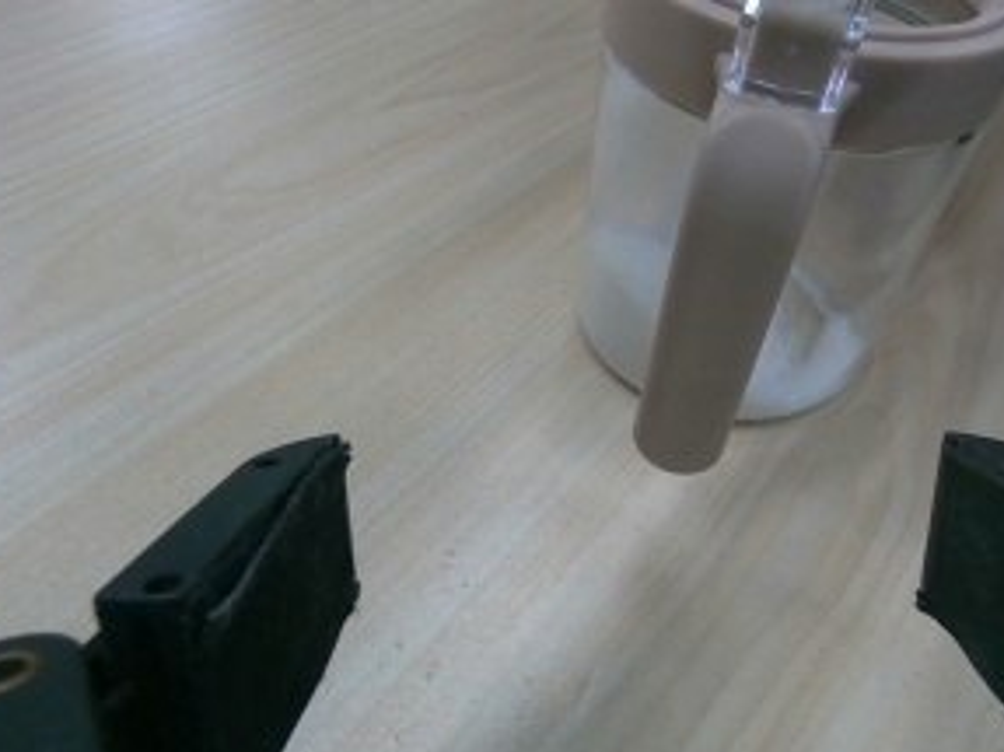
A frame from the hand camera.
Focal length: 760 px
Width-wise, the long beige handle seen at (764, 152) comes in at 0.7 inches.
